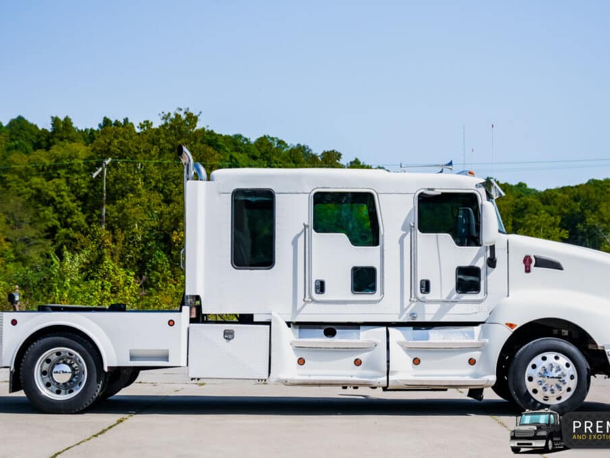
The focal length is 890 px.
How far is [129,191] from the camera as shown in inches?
2712

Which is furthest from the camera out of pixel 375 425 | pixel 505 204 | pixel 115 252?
pixel 505 204

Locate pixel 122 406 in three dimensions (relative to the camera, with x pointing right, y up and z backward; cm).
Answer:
(-243, -235, -1187)

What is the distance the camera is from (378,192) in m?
11.0

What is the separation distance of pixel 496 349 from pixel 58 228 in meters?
70.5

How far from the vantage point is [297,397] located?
13051 millimetres

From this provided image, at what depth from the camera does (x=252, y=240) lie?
11.0 meters

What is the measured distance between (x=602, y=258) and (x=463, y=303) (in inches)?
71.2

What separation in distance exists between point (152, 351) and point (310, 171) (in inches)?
116

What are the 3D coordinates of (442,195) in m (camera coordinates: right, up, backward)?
(1.71, 0.41, -10.98)

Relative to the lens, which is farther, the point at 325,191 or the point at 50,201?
the point at 50,201

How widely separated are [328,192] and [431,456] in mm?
3889

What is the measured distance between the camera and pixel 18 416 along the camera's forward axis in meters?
10.8

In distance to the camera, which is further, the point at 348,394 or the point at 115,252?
the point at 115,252

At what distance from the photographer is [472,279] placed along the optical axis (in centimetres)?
1088

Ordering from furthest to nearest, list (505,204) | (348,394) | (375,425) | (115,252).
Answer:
1. (505,204)
2. (115,252)
3. (348,394)
4. (375,425)

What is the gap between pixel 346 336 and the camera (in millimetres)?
10836

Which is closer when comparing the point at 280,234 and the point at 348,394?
the point at 280,234

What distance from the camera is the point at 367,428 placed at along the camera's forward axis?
9.94 m

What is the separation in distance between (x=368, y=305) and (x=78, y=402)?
12.2 feet

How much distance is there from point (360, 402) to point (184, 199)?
12.9 ft

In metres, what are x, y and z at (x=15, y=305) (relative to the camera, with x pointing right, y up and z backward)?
(-5.17, -1.37, -16.00)

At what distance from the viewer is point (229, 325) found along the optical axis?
428 inches
